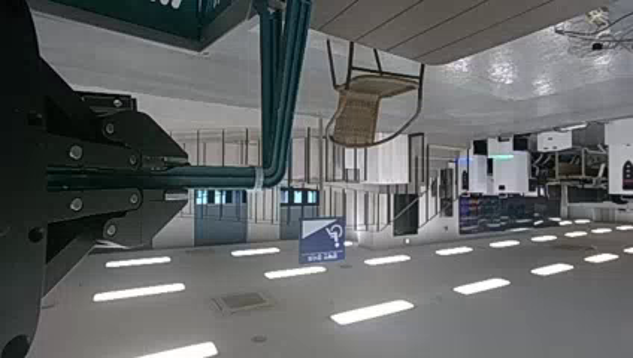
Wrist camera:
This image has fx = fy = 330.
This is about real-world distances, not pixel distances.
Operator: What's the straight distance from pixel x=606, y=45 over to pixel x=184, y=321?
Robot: Looks like 4.97 meters.
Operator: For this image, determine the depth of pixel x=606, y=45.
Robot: Approximately 2.30 meters.
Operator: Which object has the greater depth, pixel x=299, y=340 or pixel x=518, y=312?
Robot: Pixel x=518, y=312 is the farther one.
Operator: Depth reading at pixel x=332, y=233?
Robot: 4.25 meters.
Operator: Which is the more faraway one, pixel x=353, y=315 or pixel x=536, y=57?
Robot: pixel x=353, y=315
